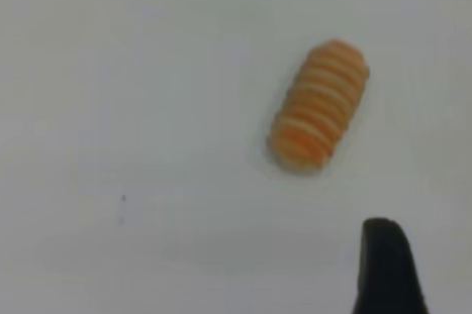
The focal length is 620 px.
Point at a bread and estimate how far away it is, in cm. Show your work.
Location: (318, 104)
Edges: (287, 91), (350, 122)
Size in the image = √((350 - 287)² + (122 - 91)²) = 70 px
True size ≈ 6.3 cm
Depth = focal length · true size / size in the image = 620 · 6.3 / 70 = 55.8 cm
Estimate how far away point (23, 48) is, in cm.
61.1
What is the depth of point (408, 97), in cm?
60.2
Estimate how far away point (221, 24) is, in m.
0.647
